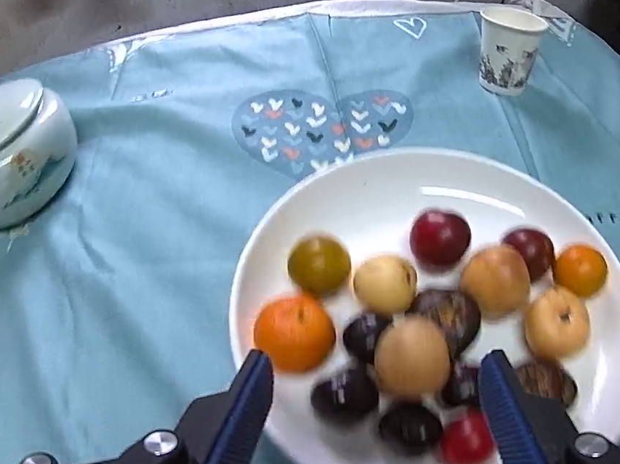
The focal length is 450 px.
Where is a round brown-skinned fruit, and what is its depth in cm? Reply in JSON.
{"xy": [453, 311], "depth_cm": 24.8}
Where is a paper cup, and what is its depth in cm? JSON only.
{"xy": [509, 35], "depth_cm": 39.0}
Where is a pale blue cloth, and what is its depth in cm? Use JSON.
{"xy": [93, 314], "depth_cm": 25.3}
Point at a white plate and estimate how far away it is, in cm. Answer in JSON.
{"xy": [368, 200], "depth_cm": 31.5}
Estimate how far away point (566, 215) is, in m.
0.31
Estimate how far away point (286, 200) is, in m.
0.29
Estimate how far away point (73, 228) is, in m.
0.29
